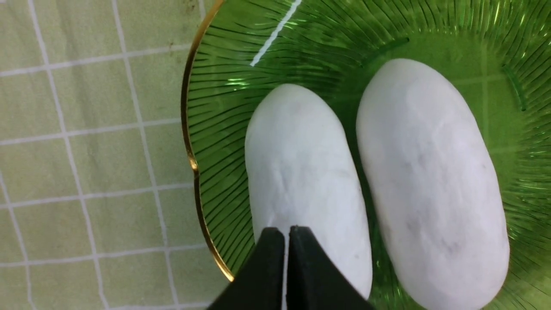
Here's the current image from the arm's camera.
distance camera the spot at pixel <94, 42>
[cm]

Around 21.7 cm

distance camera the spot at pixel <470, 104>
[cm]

Around 20.0 cm

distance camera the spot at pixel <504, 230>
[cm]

Around 16.5 cm

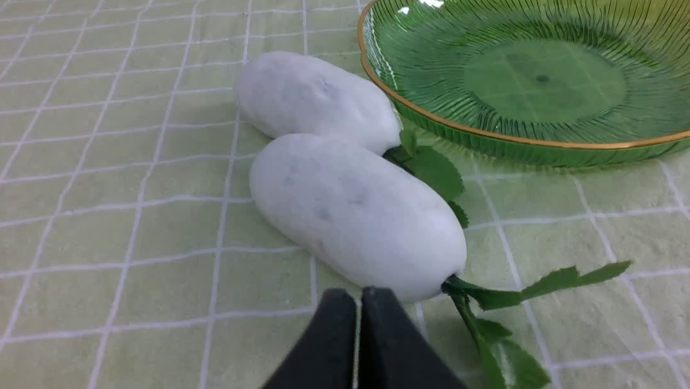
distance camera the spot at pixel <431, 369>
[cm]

Around 8.4 cm

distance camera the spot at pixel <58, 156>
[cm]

Around 36.3 cm

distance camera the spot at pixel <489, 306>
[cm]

Around 24.8 cm

